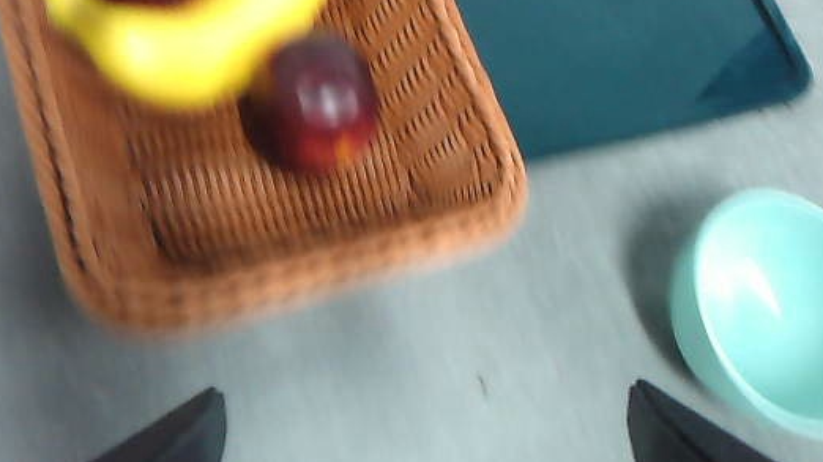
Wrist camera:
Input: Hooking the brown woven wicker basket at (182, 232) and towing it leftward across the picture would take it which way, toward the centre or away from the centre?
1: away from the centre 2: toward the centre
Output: 1
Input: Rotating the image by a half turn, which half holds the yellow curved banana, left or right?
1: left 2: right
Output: 2
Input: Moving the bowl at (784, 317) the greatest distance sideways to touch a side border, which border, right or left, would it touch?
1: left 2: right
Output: 1
